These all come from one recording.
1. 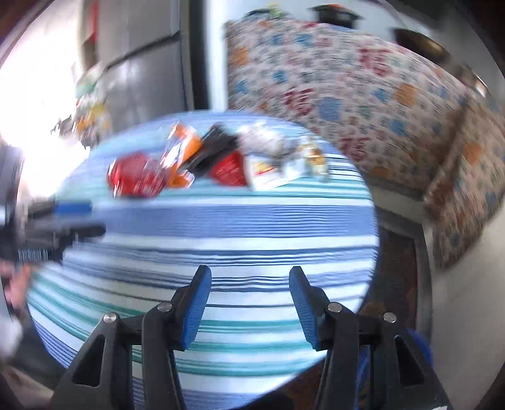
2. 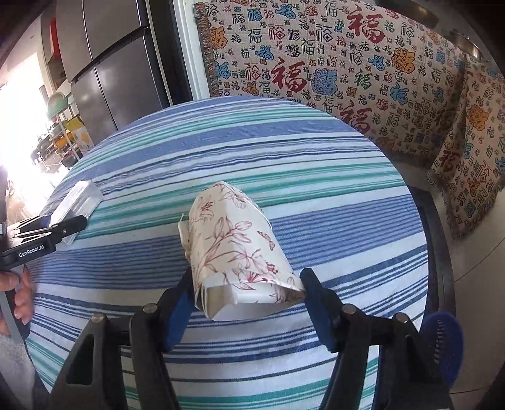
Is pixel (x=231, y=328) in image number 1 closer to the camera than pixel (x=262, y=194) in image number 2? Yep
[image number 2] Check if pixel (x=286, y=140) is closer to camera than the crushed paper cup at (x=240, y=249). Nope
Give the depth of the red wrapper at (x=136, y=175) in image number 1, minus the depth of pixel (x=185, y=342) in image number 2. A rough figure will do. 0.09 meters
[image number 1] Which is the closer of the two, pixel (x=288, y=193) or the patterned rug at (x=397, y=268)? Pixel (x=288, y=193)
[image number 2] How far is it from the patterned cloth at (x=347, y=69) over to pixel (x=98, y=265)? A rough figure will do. 0.72 meters
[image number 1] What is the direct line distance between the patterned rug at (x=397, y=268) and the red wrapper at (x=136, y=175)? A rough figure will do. 0.93 meters
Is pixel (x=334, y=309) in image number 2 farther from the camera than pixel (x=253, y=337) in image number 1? Nope
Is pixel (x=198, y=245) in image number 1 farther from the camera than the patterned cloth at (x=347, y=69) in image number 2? Nope
